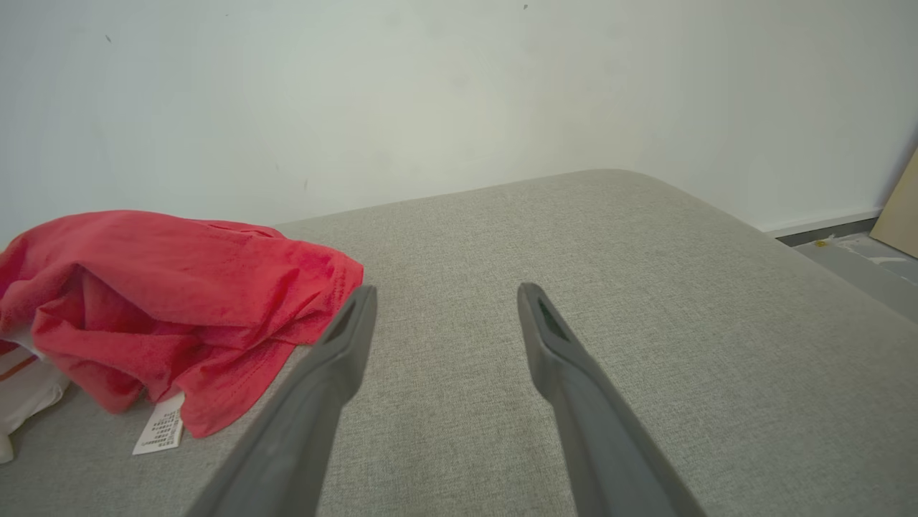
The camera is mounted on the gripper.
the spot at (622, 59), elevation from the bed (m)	0.086
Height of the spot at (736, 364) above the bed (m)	0.000
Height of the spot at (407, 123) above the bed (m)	0.038
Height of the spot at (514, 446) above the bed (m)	0.000
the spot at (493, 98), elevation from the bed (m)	0.055
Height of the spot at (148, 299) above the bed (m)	0.069
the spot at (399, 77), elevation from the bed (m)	0.101
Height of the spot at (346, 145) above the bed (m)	0.021
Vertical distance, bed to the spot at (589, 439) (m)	0.099
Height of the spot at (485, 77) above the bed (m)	0.086
